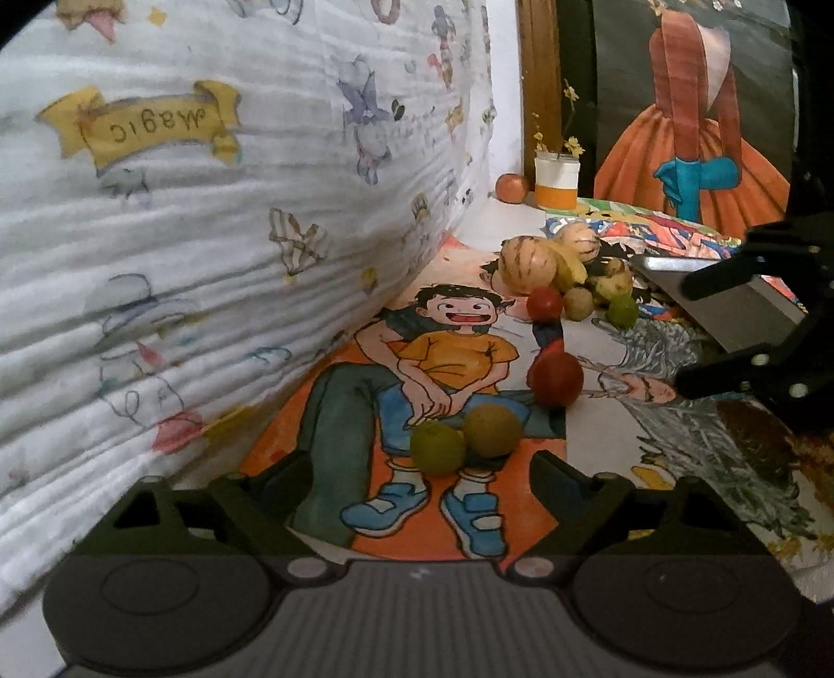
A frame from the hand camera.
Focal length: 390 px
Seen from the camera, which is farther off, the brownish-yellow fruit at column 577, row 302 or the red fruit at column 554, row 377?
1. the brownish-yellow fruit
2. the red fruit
1
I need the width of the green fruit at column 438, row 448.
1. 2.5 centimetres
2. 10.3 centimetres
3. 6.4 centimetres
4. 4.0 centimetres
1
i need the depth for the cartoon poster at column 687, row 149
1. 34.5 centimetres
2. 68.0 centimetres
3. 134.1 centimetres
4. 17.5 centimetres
2
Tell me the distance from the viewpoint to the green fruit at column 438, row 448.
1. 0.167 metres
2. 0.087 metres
1
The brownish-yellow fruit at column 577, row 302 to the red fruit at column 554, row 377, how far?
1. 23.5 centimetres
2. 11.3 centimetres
2
